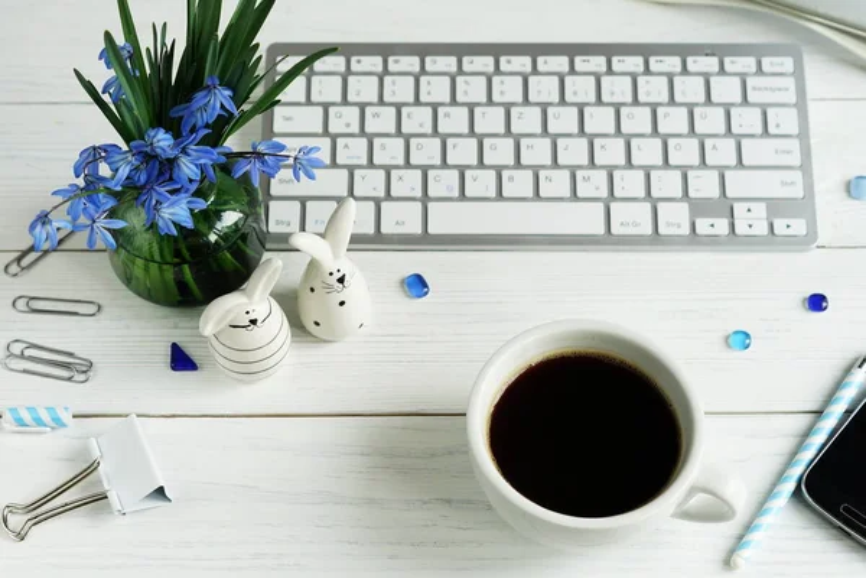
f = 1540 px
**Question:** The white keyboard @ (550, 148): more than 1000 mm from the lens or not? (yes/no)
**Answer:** no

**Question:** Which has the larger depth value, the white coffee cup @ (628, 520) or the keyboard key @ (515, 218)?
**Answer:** the keyboard key

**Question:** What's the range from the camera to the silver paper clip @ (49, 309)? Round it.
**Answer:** approximately 74 cm

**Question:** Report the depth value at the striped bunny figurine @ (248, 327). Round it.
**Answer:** approximately 68 cm

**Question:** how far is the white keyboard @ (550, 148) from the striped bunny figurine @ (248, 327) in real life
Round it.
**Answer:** approximately 18 cm

